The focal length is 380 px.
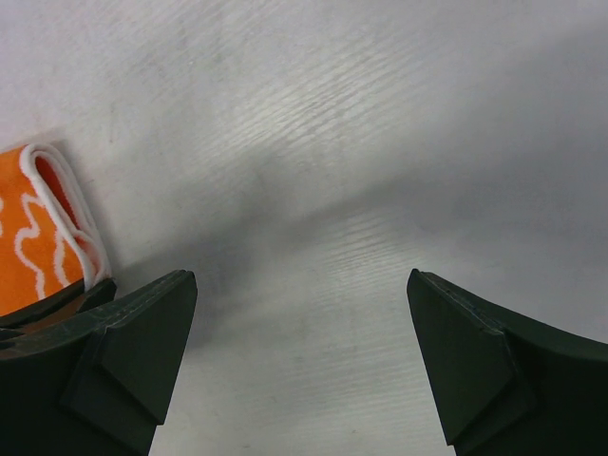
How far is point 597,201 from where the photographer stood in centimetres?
15.3

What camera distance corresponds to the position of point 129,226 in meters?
0.24

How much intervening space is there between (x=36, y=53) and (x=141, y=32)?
0.263 feet

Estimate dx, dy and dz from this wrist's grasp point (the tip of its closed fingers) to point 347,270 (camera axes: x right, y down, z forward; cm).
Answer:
(2.7, 0.5, 5.2)

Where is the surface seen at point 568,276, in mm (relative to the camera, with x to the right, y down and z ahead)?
(119, 22, 166)

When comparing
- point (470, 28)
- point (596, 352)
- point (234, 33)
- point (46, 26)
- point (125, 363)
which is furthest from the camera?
point (46, 26)

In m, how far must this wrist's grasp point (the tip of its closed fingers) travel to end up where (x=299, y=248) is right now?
0.06

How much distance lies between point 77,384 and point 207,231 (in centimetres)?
15.3

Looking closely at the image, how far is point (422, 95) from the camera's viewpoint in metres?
0.16

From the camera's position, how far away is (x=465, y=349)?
0.10 m

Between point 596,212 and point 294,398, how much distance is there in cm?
19.5

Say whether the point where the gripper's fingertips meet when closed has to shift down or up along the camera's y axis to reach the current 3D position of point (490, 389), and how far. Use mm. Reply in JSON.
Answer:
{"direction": "down", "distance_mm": 19}

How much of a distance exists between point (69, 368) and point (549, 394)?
0.290 ft

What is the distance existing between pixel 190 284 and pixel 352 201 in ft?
0.29

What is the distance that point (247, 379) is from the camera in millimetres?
251

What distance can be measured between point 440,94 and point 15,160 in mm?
244

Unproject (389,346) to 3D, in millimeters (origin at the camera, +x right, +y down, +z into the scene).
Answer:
(48, 66, 207)

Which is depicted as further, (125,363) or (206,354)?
(206,354)

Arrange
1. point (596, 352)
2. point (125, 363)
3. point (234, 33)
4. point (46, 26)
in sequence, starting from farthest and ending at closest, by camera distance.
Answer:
point (46, 26)
point (234, 33)
point (125, 363)
point (596, 352)

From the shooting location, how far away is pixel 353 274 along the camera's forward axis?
200 millimetres

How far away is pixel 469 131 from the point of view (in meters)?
0.16

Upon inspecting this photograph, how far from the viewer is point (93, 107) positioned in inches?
8.76

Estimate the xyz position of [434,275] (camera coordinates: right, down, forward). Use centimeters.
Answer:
(4.7, 1.7, 13.2)

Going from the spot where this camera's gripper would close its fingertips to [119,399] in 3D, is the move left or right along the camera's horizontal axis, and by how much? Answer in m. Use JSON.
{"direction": "left", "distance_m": 0.041}

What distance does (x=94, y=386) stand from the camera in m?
0.08

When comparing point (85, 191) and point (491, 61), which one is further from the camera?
point (85, 191)

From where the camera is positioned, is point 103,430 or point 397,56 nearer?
point 103,430
